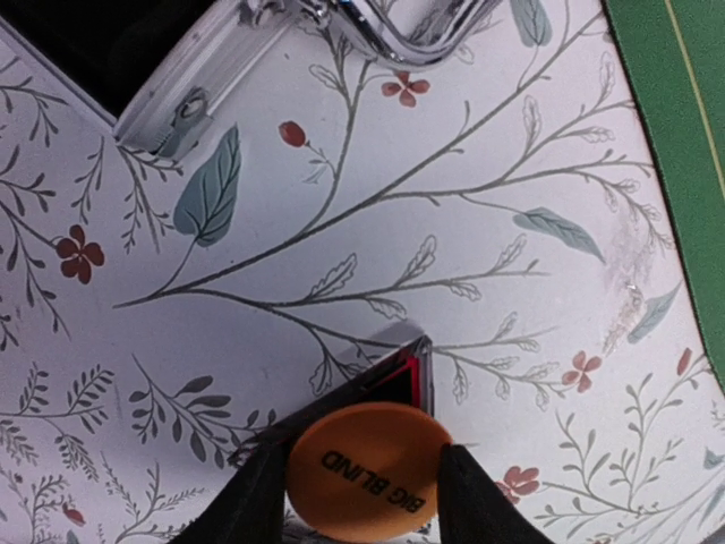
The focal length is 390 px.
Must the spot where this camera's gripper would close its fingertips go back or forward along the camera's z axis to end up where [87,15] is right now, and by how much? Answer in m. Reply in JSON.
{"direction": "back", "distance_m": 0.032}

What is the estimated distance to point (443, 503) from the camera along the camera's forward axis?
7.9 cm

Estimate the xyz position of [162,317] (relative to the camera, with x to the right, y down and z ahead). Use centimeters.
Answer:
(-5.7, 1.5, 10.2)

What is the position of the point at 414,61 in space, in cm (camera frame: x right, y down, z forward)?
(1.4, -5.1, 8.6)

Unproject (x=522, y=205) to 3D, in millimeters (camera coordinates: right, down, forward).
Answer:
(46, -17, 101)

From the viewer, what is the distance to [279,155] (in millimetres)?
98

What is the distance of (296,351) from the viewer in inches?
4.10

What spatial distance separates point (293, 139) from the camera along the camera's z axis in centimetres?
9.7

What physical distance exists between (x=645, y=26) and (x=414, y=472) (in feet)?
0.541

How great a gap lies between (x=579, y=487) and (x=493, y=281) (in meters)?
0.094

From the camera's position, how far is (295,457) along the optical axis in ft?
0.299

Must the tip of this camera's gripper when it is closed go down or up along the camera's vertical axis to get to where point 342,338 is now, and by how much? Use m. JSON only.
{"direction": "up", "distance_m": 0.032}

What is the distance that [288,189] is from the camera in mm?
99

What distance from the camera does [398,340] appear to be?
0.105m

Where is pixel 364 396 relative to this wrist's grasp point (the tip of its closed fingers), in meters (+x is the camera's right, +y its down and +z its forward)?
(0.001, -0.015, 0.011)

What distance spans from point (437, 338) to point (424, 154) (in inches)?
1.98

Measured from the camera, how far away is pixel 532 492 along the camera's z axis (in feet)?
0.373

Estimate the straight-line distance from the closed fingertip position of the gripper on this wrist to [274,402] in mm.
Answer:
30

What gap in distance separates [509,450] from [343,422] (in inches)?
2.39

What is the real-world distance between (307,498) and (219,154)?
9.6cm

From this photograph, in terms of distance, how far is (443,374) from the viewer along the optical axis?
0.106 metres

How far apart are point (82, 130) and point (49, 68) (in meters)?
0.037
